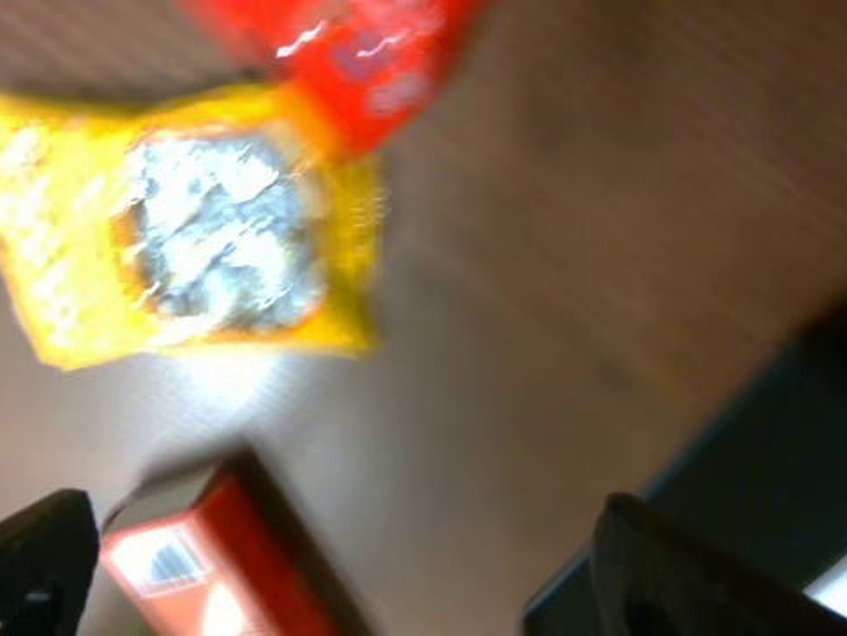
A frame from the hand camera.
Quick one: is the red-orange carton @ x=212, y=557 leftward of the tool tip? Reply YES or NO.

YES

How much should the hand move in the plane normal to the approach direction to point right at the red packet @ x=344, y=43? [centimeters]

0.2cm to the right and 7.1cm up

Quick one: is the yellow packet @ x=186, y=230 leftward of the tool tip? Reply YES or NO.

YES

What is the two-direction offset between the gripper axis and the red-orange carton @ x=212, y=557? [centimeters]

5.7cm to the left and 13.7cm down

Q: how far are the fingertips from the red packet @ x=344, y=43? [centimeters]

15.1cm

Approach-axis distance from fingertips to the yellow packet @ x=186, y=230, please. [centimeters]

13.8cm

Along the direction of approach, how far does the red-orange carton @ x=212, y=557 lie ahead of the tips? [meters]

0.113m

